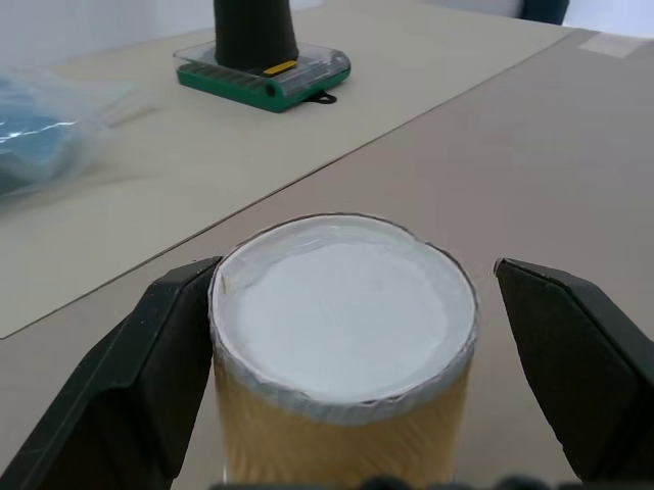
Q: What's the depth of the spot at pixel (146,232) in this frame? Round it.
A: 8 in
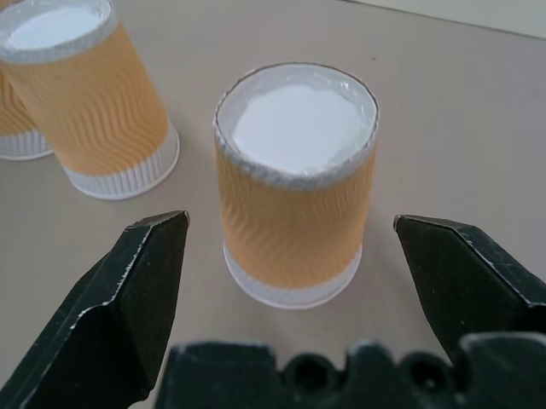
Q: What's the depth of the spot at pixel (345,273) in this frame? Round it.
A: 6 in
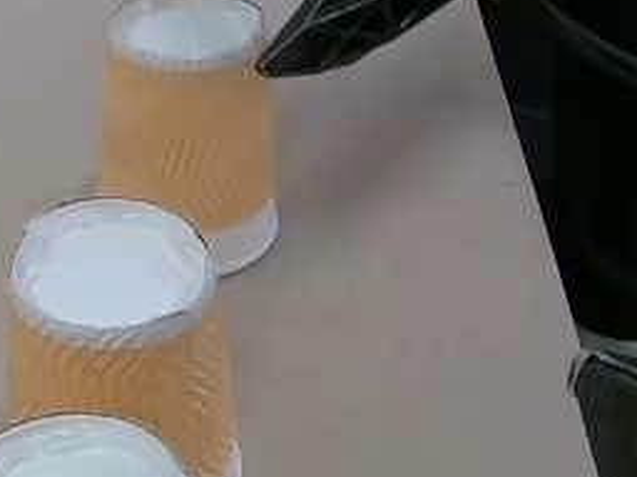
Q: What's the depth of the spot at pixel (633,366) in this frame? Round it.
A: 4 in
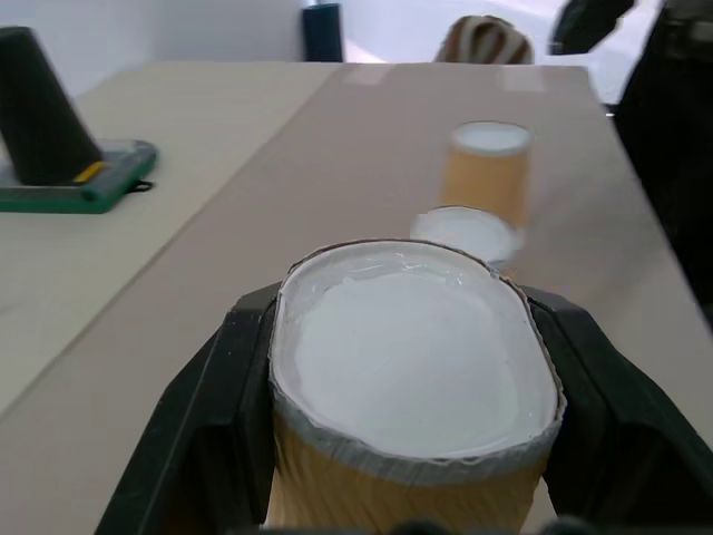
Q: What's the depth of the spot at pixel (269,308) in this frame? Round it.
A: 3 in
